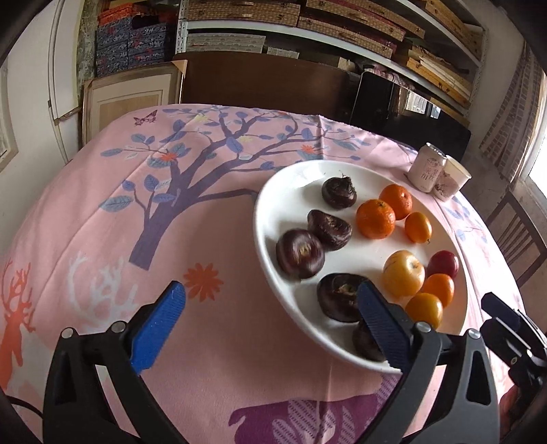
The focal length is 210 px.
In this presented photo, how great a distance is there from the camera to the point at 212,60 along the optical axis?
755 mm

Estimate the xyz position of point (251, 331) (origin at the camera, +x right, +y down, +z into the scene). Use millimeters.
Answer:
(-14, 76, 136)

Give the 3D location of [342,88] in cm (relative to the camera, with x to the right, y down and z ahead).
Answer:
(36.1, -69.2, 86.2)

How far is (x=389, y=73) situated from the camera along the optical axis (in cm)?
82.2

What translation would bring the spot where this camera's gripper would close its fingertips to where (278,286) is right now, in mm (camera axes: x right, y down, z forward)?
(5, 2, -7)

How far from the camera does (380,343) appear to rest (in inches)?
2.96

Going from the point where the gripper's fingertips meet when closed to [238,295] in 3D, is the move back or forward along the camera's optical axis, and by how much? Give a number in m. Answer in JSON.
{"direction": "forward", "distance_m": 0.023}

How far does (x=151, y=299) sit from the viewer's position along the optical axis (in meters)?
0.136

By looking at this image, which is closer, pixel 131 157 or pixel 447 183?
pixel 131 157

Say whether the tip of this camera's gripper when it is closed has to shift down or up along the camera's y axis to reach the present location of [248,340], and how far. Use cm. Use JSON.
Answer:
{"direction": "down", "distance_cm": 4.7}

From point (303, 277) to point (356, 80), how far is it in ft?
3.585

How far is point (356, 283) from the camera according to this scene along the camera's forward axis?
13.6 cm

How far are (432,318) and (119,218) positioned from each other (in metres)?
0.302

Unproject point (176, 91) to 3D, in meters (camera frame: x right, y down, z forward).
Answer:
(-0.445, -0.633, 0.778)

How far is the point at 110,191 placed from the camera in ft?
0.651

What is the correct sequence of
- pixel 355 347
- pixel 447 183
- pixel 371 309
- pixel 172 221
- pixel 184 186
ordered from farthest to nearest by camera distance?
pixel 447 183 > pixel 184 186 > pixel 172 221 > pixel 355 347 > pixel 371 309

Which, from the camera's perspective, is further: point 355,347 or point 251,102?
point 251,102

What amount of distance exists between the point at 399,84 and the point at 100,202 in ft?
4.613

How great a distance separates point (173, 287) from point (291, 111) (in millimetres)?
1061

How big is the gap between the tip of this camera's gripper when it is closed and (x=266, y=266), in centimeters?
0.9

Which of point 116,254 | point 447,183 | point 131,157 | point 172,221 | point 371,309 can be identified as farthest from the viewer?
point 447,183

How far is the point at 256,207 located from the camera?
0.549ft

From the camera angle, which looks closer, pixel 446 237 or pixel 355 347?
pixel 355 347

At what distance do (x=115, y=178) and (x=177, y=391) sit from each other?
0.251m

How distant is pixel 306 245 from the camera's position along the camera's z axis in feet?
0.526

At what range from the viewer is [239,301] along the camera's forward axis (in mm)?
150

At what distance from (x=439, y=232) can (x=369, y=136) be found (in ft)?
1.136
